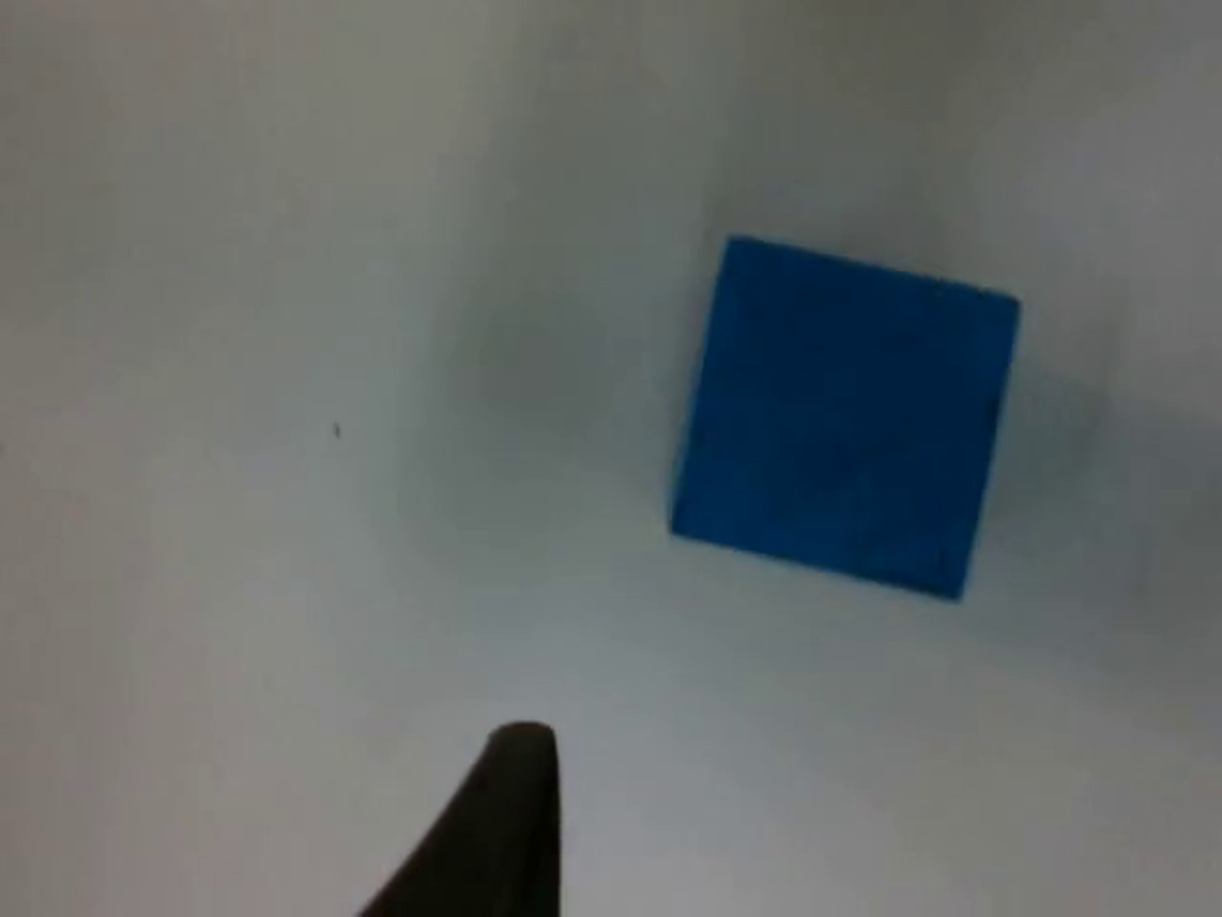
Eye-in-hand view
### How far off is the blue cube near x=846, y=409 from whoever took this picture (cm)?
18.8 centimetres

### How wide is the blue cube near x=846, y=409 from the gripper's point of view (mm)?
48 millimetres

